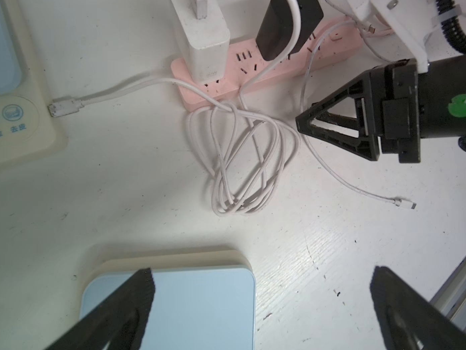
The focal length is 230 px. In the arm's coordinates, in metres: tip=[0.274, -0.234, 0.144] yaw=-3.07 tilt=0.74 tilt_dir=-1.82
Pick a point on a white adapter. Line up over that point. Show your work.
White adapter: at (202, 35)
Where the gripper would land: (226, 239)
Gap right in the image ~ -0.032 m
Gap up in the image ~ 0.142 m
Image right, in the arm's axes = (cos(yaw), sin(yaw)) = (cos(-3.07), sin(-3.07)) = (-0.997, -0.072)
Image up, in the arm's axes = (-sin(yaw), cos(yaw)) = (0.072, -0.997)
Move = gap right * image right + gap up * image up = -0.032 * (-0.997, -0.072) + 0.142 * (0.072, -0.997) = (0.042, -0.139) m
Goal = tip + move = (0.274, -0.234) + (0.042, -0.139) = (0.316, -0.373) m
Distance to move = sqrt(0.042**2 + (-0.139)**2) = 0.145 m
Already lined up (within 0.02 m)? 0.145 >= 0.02, so no
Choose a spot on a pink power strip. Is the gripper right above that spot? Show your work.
Pink power strip: at (244, 65)
Where the gripper would land: (226, 239)
Gap right in the image ~ 0.010 m
Gap up in the image ~ 0.161 m
Image right, in the arm's axes = (cos(yaw), sin(yaw)) = (cos(-3.07), sin(-3.07)) = (-0.997, -0.072)
Image up, in the arm's axes = (-sin(yaw), cos(yaw)) = (0.072, -0.997)
Move = gap right * image right + gap up * image up = 0.010 * (-0.997, -0.072) + 0.161 * (0.072, -0.997) = (0.002, -0.161) m
Goal = tip + move = (0.274, -0.234) + (0.002, -0.161) = (0.276, -0.395) m
Distance to move = sqrt(0.002**2 + (-0.161)**2) = 0.161 m
Lined up (within 0.02 m)? 0.161 >= 0.02, so no
